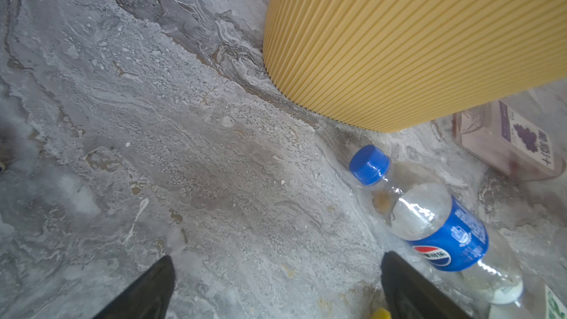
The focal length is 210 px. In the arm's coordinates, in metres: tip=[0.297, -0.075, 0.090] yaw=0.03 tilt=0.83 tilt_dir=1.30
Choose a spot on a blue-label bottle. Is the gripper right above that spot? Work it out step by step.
Blue-label bottle: at (439, 228)
Spot straight below the gripper: (243, 246)
Gap right in the picture ≈ 0.143 m
Gap up in the picture ≈ 0.012 m
Picture right, in the arm's axes = (cos(yaw), sin(yaw)) = (cos(0.03), sin(0.03)) = (1.000, 0.030)
Picture up, in the arm's axes = (-sin(yaw), cos(yaw)) = (-0.030, 1.000)
Move = gap right × picture right + gap up × picture up = 0.143 × (1.000, 0.030) + 0.012 × (-0.030, 1.000) = (0.143, 0.016) m
Target = tip + move = (0.297, -0.075) + (0.143, 0.016) = (0.440, -0.059) m
Length of the move = √(0.143² + 0.016²) = 0.144 m
Lined up (within 0.02 m)? 0.144 ≥ 0.02, so no
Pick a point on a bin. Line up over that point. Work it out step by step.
Bin: at (406, 33)
Spot straight below the gripper: (243, 246)
Gap right in the picture ≈ 0.060 m
Gap up in the picture ≈ 0.105 m
Picture right, in the arm's axes = (cos(yaw), sin(yaw)) = (cos(0.03), sin(0.03)) = (1.000, 0.030)
Picture up, in the arm's axes = (-sin(yaw), cos(yaw)) = (-0.030, 1.000)
Move = gap right × picture right + gap up × picture up = 0.060 × (1.000, 0.030) + 0.105 × (-0.030, 1.000) = (0.057, 0.107) m
Target = tip + move = (0.297, -0.075) + (0.057, 0.107) = (0.354, 0.032) m
Length of the move = √(0.057² + 0.107²) = 0.121 m
Lined up already (within 0.02 m)? 0.121 ≥ 0.02, so no
